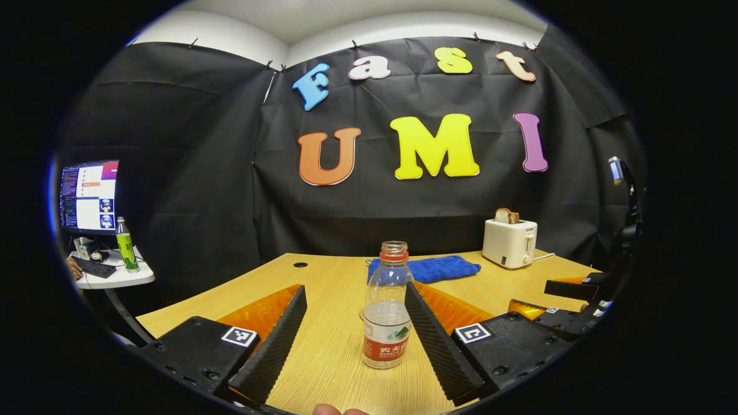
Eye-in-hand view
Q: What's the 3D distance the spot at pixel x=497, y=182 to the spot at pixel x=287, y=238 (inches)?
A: approximately 37.9 in
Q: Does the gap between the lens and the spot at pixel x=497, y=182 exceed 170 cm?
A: nope
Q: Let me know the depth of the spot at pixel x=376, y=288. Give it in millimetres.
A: approximately 191 mm
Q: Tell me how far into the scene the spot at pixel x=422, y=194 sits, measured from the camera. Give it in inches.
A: approximately 28.7 in
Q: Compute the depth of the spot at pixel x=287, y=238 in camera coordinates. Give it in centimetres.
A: approximately 87.0 cm
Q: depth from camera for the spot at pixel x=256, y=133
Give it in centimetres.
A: approximately 88.4 cm
